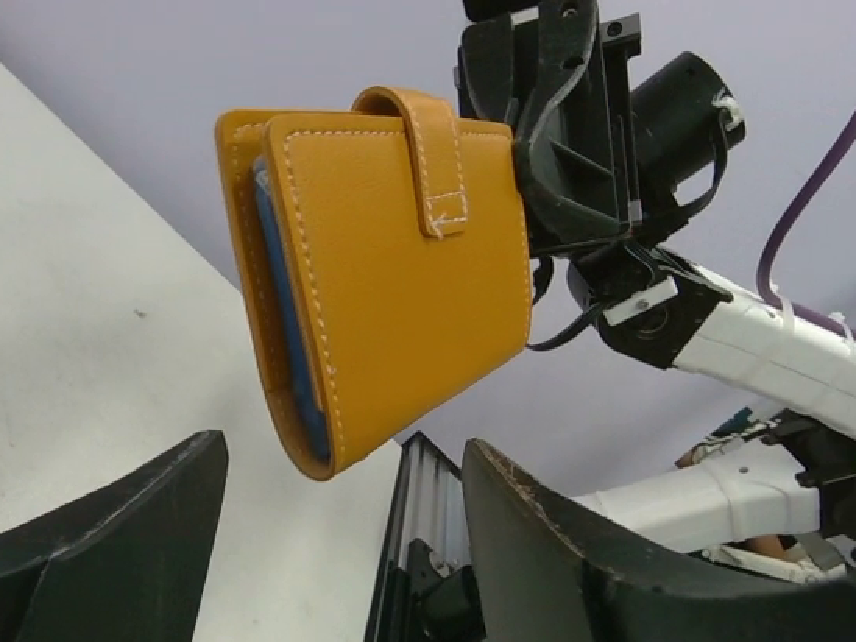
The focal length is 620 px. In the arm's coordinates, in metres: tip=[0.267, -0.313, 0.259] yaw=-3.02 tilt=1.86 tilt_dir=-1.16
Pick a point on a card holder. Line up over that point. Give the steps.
Card holder: pixel (376, 214)
Where the gripper would land: (341, 451)
Gap right in the image ~ -0.032 m (measured parallel to the ground, though from here the point appears right of the landing spot)
Gap up in the image ~ 0.007 m
Image right, in the arm's axes = (cos(yaw), sin(yaw)) = (cos(-3.02), sin(-3.02)) = (-0.993, -0.121)
Image up, in the arm's axes = (-sin(yaw), cos(yaw)) = (0.121, -0.993)
Move = gap right * image right + gap up * image up = -0.032 * (-0.993, -0.121) + 0.007 * (0.121, -0.993) = (0.033, -0.003) m
New position = tip + move = (0.267, -0.313) + (0.033, -0.003) = (0.300, -0.316) m
Length of the move = sqrt(0.033**2 + (-0.003)**2) = 0.033 m
Lined up before the move (within 0.02 m)? 0.033 >= 0.02, so no
